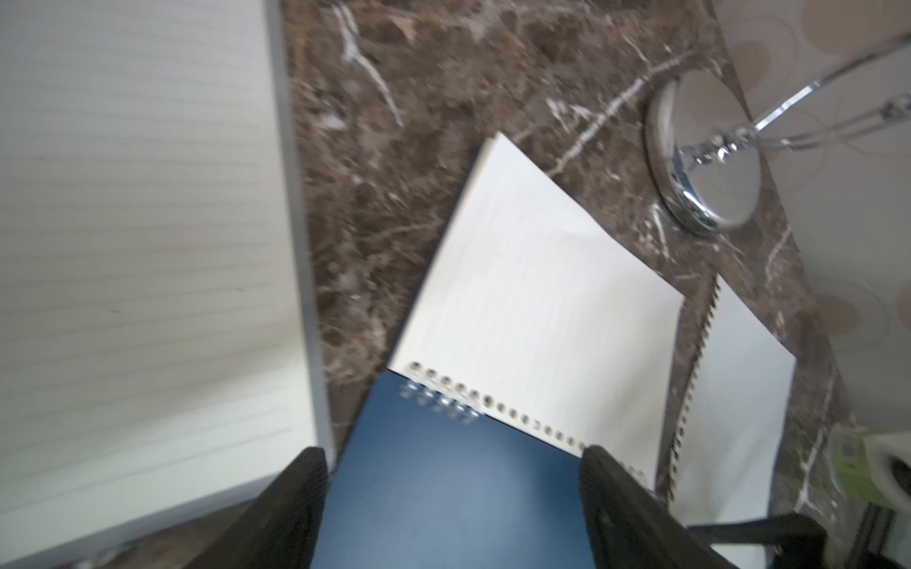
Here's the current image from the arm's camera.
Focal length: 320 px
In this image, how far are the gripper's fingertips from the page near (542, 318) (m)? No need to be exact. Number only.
0.14
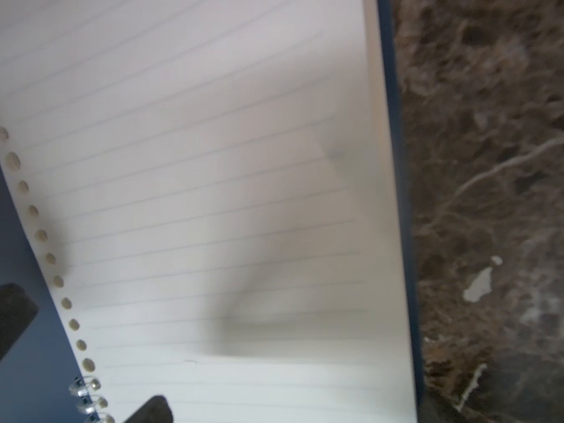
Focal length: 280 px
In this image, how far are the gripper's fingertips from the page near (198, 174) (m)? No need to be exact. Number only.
0.08
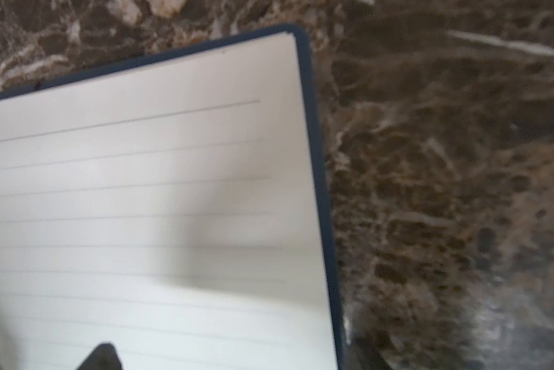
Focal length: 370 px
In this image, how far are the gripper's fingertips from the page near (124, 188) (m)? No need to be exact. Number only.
0.06
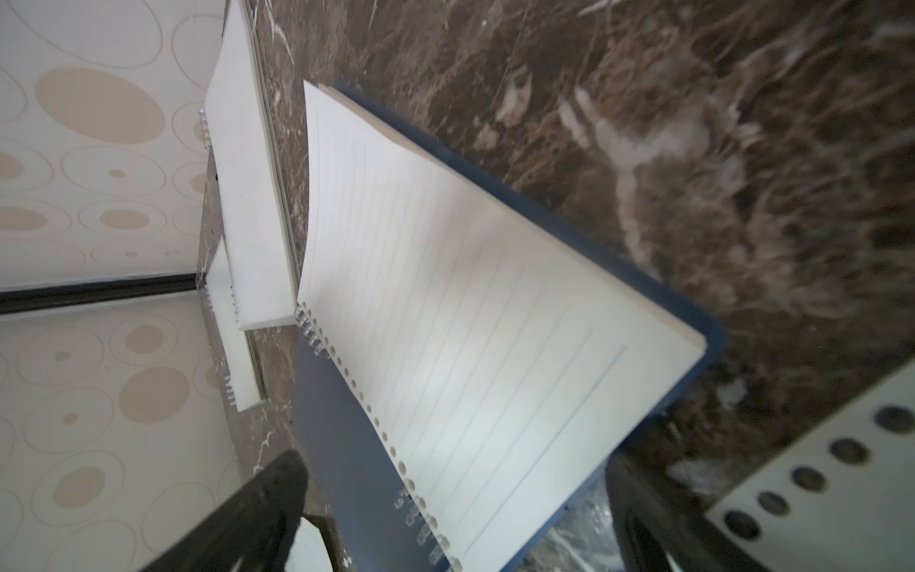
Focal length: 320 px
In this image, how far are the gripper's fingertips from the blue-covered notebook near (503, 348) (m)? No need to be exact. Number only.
0.04
